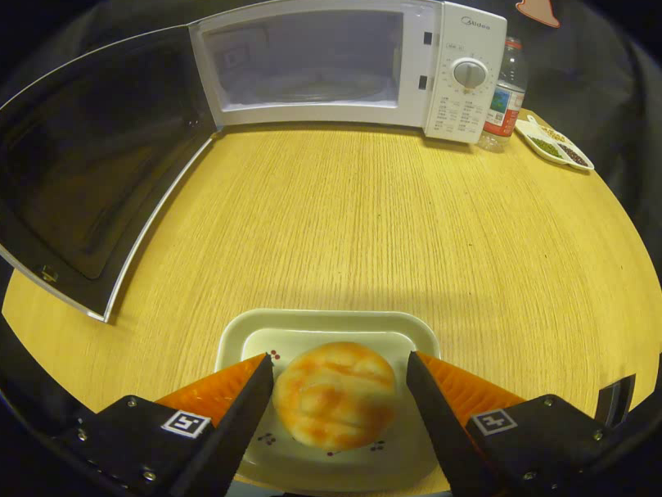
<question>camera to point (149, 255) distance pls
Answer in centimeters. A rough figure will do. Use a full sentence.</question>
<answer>In this image, the depth of point (149, 255) is roughly 25 centimeters.</answer>
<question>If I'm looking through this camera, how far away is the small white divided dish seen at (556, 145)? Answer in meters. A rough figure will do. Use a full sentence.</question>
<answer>From the lens, the small white divided dish seen at (556, 145) is about 0.32 meters away.</answer>
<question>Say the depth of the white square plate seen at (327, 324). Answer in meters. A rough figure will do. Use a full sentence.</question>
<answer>From where the picture was taken, the white square plate seen at (327, 324) is about 0.18 meters away.</answer>
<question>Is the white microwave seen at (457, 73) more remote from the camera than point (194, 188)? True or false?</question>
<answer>False.</answer>
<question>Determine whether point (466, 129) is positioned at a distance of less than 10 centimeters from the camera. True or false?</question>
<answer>False.</answer>
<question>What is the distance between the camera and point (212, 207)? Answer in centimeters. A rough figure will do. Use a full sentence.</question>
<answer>Point (212, 207) sits 28 centimeters from the camera.</answer>
